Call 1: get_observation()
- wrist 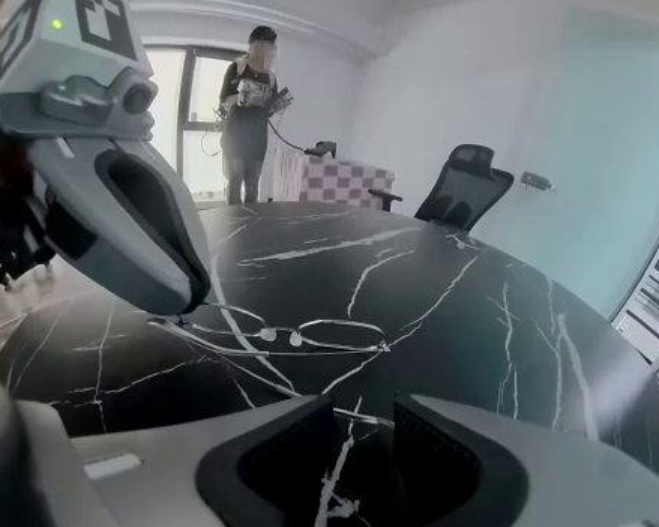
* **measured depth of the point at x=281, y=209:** 42.7 cm
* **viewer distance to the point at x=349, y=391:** 12.2 cm
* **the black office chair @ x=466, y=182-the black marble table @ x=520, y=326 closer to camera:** The black marble table
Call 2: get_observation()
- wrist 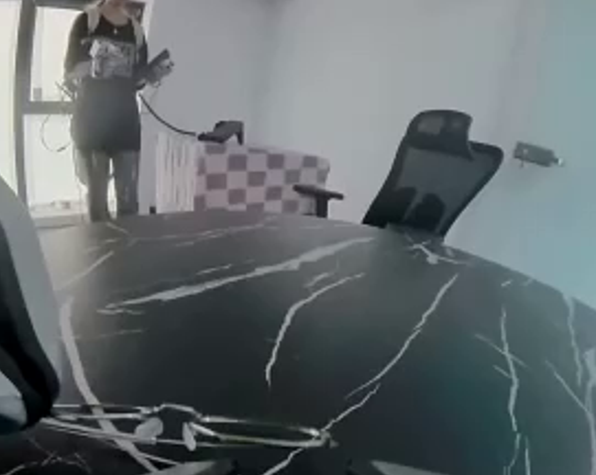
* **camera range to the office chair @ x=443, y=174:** 132.5 cm
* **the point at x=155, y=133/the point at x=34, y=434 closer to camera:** The point at x=34, y=434
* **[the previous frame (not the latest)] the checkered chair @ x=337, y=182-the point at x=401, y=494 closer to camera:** The point at x=401, y=494
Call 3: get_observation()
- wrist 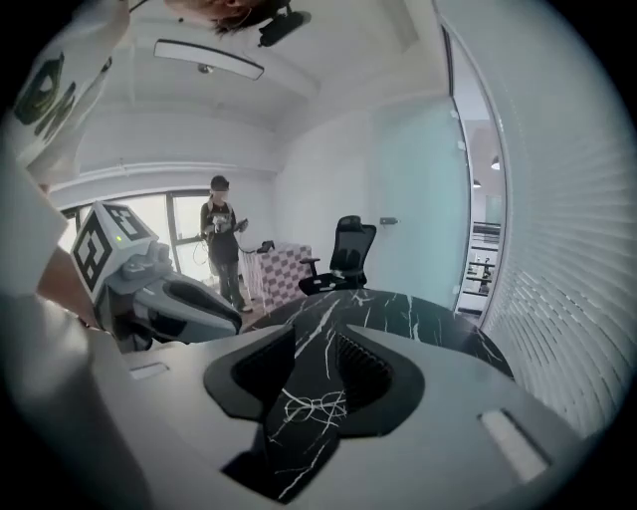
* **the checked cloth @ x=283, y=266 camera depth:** 153.4 cm
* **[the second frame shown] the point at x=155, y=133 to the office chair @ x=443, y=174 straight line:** 231.6 cm
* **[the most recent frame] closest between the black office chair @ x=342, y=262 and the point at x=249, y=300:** The black office chair @ x=342, y=262
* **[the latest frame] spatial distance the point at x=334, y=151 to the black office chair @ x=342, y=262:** 148.7 cm
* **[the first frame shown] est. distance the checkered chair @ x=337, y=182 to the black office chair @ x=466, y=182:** 78.7 cm
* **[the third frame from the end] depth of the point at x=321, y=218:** 41.4 cm
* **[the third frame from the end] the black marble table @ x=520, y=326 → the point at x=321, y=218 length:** 35.0 cm
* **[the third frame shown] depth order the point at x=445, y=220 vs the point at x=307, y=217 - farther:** The point at x=307, y=217
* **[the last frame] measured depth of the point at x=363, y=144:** 153.6 cm
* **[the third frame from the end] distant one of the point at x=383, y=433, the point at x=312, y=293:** The point at x=312, y=293
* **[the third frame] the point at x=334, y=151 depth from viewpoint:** 181.3 cm
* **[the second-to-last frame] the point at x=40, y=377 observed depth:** 9.0 cm
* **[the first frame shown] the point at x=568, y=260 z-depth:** 90.0 cm
